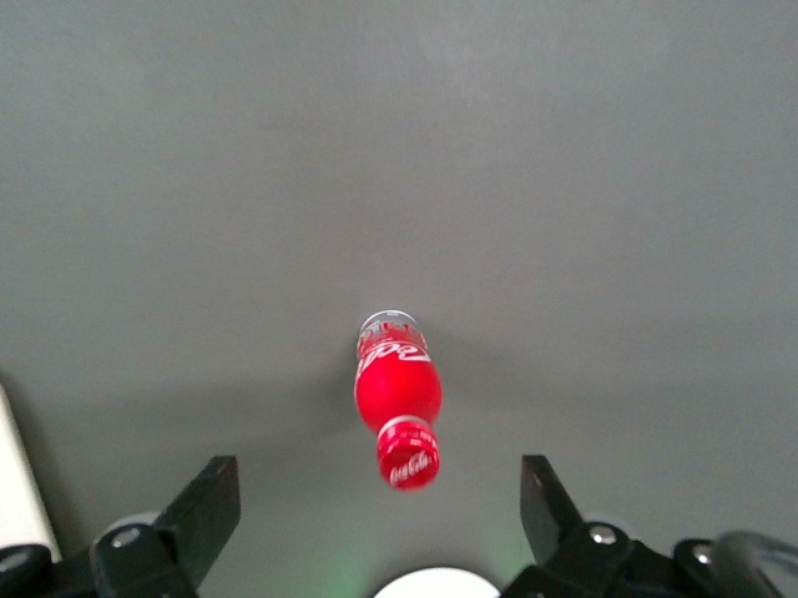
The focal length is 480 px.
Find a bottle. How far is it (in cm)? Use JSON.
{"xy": [397, 385], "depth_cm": 24.3}
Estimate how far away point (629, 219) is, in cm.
38.4
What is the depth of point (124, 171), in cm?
34.0
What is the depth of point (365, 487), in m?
0.412
